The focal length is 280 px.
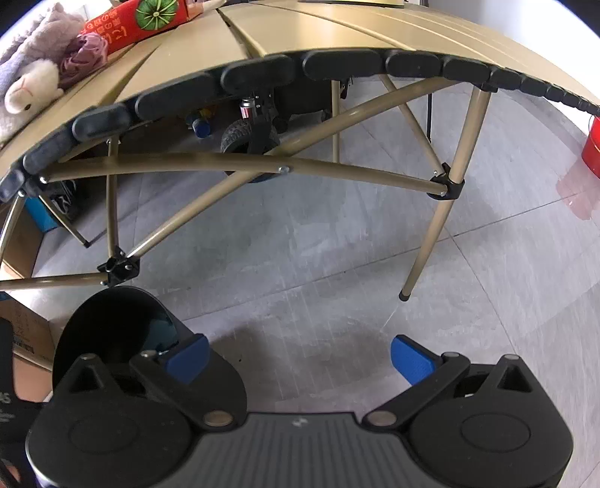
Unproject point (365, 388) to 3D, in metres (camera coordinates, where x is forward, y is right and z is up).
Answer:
(0.473, 0.117, -0.217)

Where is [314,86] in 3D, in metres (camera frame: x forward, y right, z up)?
(0.720, 0.037, 0.561)

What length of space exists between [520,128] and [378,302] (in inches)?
49.26

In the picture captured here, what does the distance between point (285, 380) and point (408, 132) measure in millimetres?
895

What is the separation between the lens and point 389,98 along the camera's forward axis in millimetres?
194

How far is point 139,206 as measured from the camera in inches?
30.17

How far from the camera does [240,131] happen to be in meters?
0.634

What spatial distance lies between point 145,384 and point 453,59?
171mm

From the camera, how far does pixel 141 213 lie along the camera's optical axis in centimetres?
74.9

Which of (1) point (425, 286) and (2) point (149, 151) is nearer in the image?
(1) point (425, 286)

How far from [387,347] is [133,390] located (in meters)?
0.498

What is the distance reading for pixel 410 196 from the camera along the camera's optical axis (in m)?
0.699

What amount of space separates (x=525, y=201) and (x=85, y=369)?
1.041m

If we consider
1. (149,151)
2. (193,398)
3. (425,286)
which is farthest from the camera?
(149,151)

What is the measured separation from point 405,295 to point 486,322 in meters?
0.207

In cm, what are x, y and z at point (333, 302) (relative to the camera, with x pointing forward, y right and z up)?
(56.4, 6.3, -6.5)

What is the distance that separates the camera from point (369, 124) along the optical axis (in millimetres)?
890

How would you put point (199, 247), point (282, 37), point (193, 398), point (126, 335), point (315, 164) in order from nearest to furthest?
point (193, 398), point (282, 37), point (315, 164), point (126, 335), point (199, 247)

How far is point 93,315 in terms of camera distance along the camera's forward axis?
299 millimetres

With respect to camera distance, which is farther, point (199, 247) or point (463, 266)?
point (199, 247)

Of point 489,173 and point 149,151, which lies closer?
point 489,173

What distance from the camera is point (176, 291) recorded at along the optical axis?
0.601 metres

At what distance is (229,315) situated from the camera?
0.564 meters
